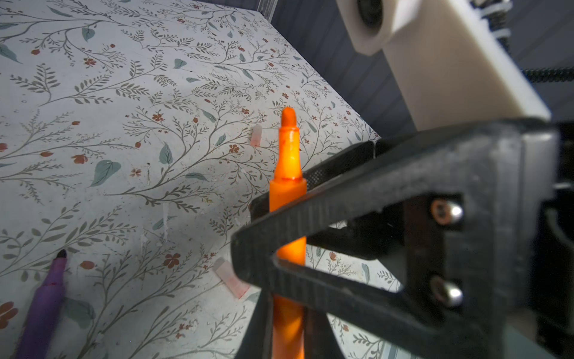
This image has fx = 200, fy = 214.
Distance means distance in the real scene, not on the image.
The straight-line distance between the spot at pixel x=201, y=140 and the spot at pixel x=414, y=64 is 266 millimetres.
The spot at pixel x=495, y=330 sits 53 millimetres from the camera.
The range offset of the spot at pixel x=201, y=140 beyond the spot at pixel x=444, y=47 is 212 millimetres.
